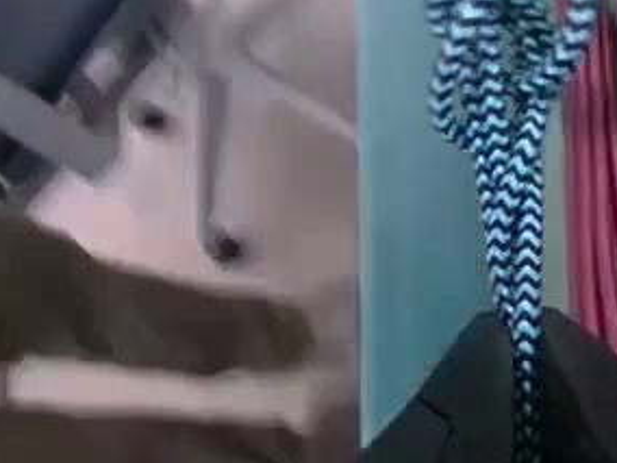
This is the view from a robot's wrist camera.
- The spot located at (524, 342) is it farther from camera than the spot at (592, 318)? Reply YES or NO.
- NO
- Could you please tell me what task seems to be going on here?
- A gripper seems to be holding or handling a patterned cord.
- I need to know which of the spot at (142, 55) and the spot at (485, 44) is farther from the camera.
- the spot at (142, 55)
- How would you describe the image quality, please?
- Low resolution, with the left side blurry
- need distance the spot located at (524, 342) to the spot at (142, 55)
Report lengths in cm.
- 98.5 cm
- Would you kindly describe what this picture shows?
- A dark and light zigzag-patterned cord hangs in loops and runs down between dark gripper fingers, with a teal surface and reddish-pink folds behind it and a blurry pale and brown area on the left.
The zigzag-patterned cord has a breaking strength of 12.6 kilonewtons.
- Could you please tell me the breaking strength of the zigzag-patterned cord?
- The breaking strength of the cord is 12.6 kilonewtons.
